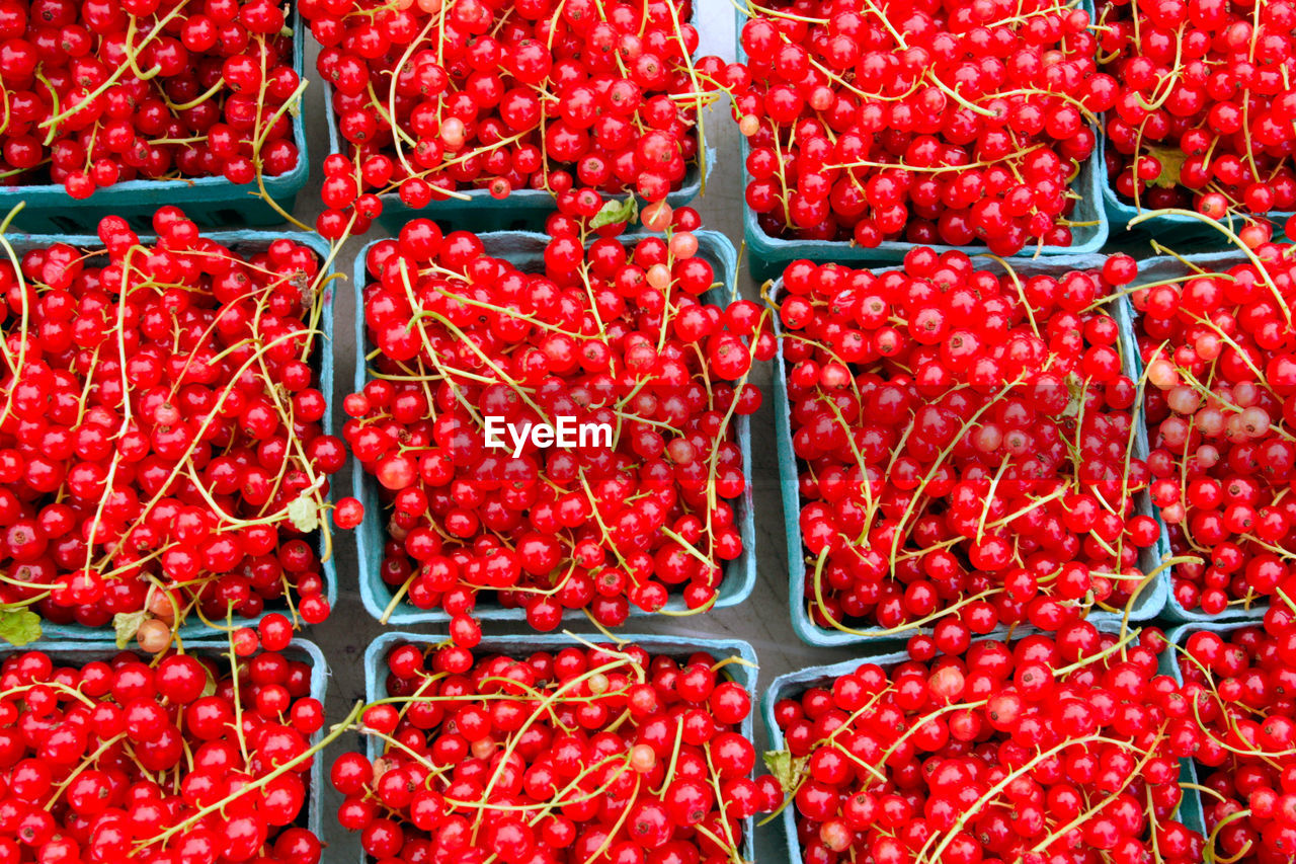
Could you work out the distance between the teal berry basket at (791, 477) and the berry-filled punnet at (550, 374)? (Unit: metres)
0.082

please estimate depth for the berry-filled punnet at (550, 374)
(Unit: metres)
0.365

Need depth of the point at (1196, 107) from the camera. (Unit: metres)
0.408

what's the real distance the point at (991, 20) to the point at (541, 584)
(Unit: metres)
0.215

